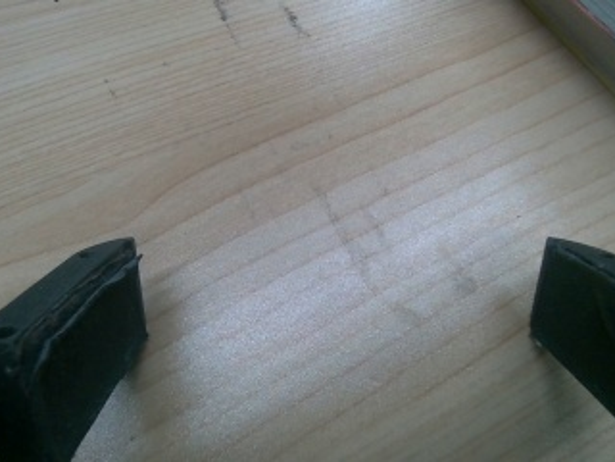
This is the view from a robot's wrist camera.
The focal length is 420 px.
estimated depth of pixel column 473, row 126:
4.9 inches
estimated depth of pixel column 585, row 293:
3.0 inches
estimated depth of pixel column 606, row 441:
3.6 inches
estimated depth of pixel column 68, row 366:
2.4 inches
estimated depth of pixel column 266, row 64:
5.2 inches
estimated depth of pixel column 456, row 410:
3.7 inches
